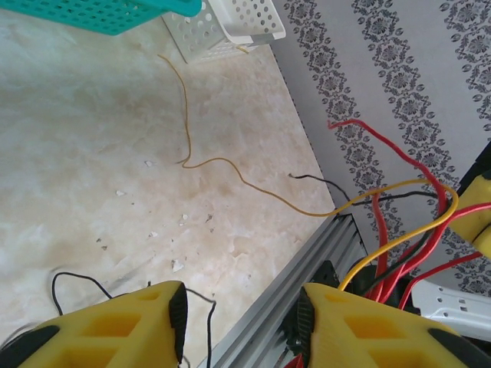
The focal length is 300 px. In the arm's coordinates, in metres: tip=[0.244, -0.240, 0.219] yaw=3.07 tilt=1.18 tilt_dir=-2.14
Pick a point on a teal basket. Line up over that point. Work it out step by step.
Teal basket: pixel (108, 17)
Going straight down, the gripper lands at: (22, 321)
Offset right in the image ≈ -0.025 m, after correcting for the viewing angle (in raw pixels, the point is right of the landing spot)
Offset up in the image ≈ 0.267 m
Image right, in the arm's axes = (cos(yaw), sin(yaw)) = (cos(3.07), sin(3.07)) = (-0.997, 0.072)
Image up, in the arm's axes = (-sin(yaw), cos(yaw)) = (-0.072, -0.997)
Move = offset right × image right + offset up × image up = -0.025 × (-0.997, 0.072) + 0.267 × (-0.072, -0.997) = (0.006, -0.268) m
Goal = tip + move = (0.244, -0.240) + (0.006, -0.268) = (0.250, -0.508) m
Length of the move = √(0.006² + (-0.268)²) = 0.268 m
Already lined up (within 0.02 m)? 0.268 ≥ 0.02, so no
